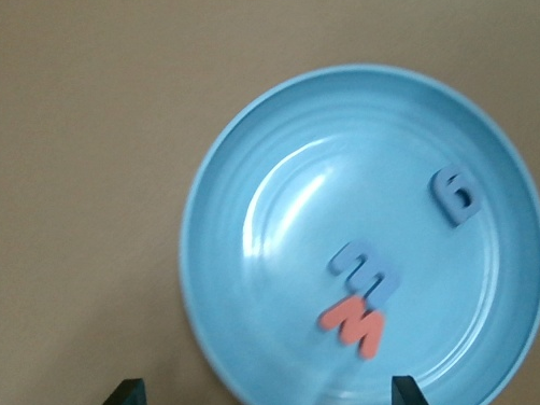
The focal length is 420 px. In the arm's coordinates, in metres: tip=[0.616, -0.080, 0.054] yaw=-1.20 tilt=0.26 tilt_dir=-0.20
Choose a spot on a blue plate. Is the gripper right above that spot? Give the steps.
Blue plate: at (329, 164)
Going straight down, the gripper lands at: (261, 358)
Offset right in the image ≈ 0.040 m
Offset up in the image ≈ 0.105 m
Image right, in the arm's axes = (cos(yaw), sin(yaw)) = (cos(-1.20), sin(-1.20)) = (0.362, -0.932)
Image up, in the arm's axes = (-sin(yaw), cos(yaw)) = (0.932, 0.362)
Move = offset right × image right + offset up × image up = 0.040 × (0.362, -0.932) + 0.105 × (0.932, 0.362) = (0.112, 0.001) m
Goal = tip + move = (0.616, -0.080) + (0.112, 0.001) = (0.728, -0.079) m
Length of the move = √(0.112² + 0.001²) = 0.112 m
Lined up (within 0.02 m)? 0.112 ≥ 0.02, so no
